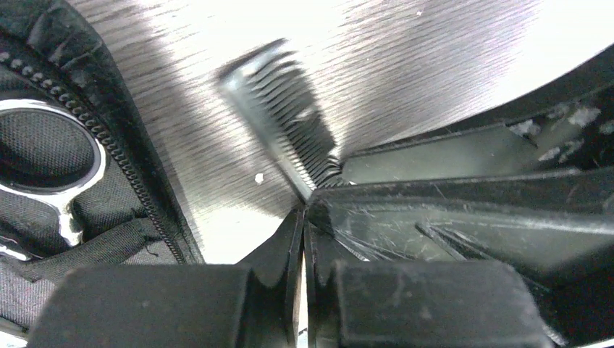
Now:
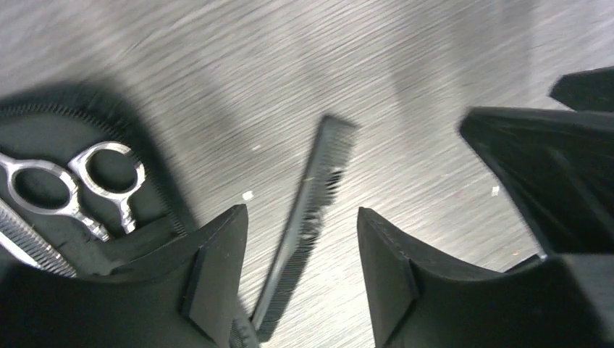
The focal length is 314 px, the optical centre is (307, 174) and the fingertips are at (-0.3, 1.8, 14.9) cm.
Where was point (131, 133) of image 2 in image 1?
[81, 81]
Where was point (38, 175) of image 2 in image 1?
out of view
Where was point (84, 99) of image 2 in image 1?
out of view
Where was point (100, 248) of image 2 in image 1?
[14, 270]
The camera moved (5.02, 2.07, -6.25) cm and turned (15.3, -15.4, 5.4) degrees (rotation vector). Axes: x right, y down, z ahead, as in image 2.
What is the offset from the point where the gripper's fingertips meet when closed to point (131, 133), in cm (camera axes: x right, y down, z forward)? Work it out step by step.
In image 1: (81, 81)
Lens distortion: small
With the camera's turn undone = (81, 81) rotated by (-15.3, 15.4, -5.4) degrees = (193, 189)
Disparity in x = 193 - 131 = 62 px
Pixels from centre = 193 - 307 = -114 px
Depth = (focal length * move right - pixels from centre * move ahead) / disparity = (314 * 5.02 - (-114) * (-6.25)) / 62 = (1576.28 - 712.5) / 62 = 863.78 / 62 = 13.9 cm
Right of the camera = (x - centre x) * depth / focal length = (131 - 307) * 13.9 / 314 = -7.8 cm
Down from the camera = (y - centre y) * depth / focal length = (133 - 174) * 13.9 / 314 = -1.8 cm
Offset = (right, down, depth) - fingertips = (-7.8, -1.8, 13.9) - (-0.3, 1.8, 14.9) = (-7.5, -3.6, -1.0) cm
Would closing now pinch that exact spot? no
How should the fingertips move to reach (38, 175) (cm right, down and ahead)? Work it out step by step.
In image 1: out of view, so can't triangulate
Depth by eye ≈ 13.7 cm
Right of the camera ≈ -11.9 cm
Down from the camera ≈ 0.0 cm
Offset = (right, down, depth) - fingertips = (-11.9, 0.0, 13.7) - (-0.3, 1.8, 14.9) = (-11.6, -1.8, -1.2) cm
Would closing now pinch that exact spot? no
